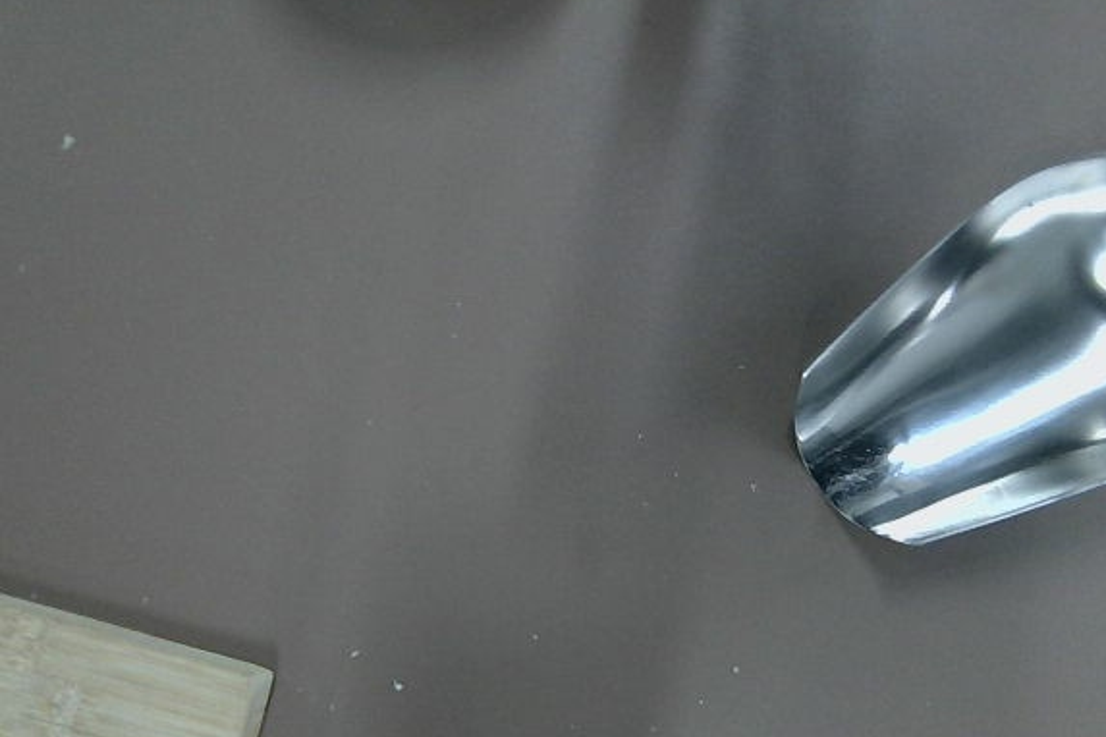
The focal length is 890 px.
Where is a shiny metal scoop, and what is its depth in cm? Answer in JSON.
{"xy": [1049, 357], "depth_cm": 28.8}
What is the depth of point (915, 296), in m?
0.293
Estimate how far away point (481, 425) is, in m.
0.324
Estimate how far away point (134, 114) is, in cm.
34.8
